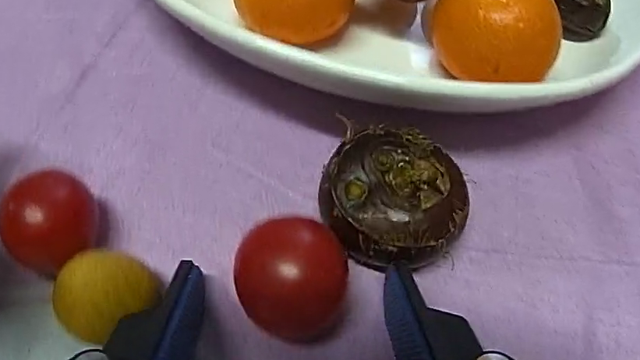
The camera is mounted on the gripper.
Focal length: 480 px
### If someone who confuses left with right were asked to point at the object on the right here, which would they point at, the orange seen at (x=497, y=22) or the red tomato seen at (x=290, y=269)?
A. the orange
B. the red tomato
B. the red tomato

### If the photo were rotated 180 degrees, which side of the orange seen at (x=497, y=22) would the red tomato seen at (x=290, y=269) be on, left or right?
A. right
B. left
A. right

